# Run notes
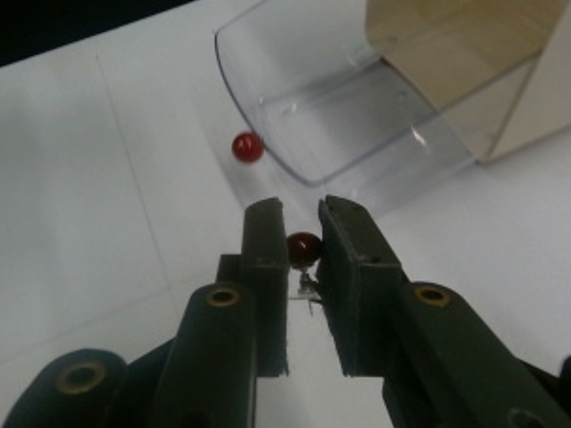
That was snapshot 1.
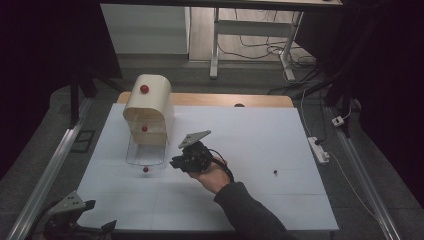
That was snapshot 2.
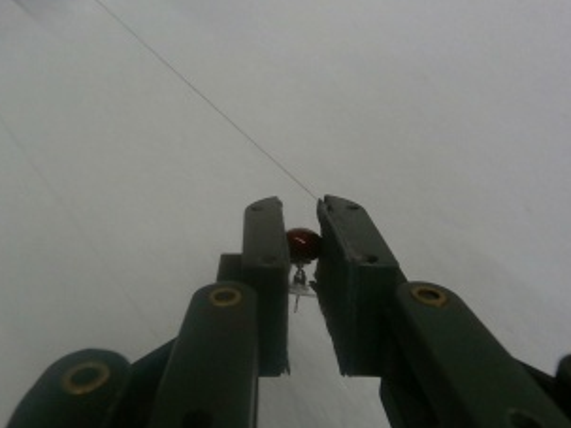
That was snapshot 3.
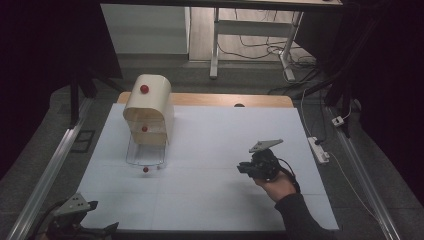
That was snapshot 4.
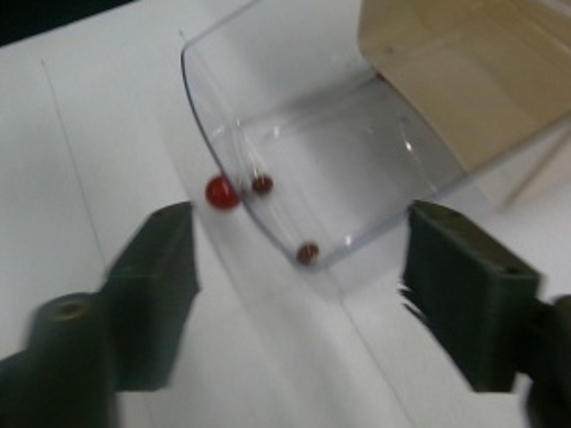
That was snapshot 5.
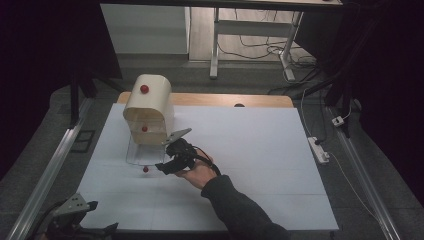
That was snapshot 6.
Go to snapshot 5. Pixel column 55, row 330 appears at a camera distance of 6cm.
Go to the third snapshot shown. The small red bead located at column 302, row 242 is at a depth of 10cm.
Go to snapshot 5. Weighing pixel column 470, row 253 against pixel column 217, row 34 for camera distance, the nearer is pixel column 470, row 253.
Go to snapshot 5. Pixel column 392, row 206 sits 20cm from the camera.
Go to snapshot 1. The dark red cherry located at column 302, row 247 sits 9cm from the camera.
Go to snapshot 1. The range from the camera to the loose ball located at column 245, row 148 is 21cm.
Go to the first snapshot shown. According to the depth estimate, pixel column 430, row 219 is 22cm from the camera.
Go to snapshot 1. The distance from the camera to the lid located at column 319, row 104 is 27cm.
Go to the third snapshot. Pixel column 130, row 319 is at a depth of 18cm.
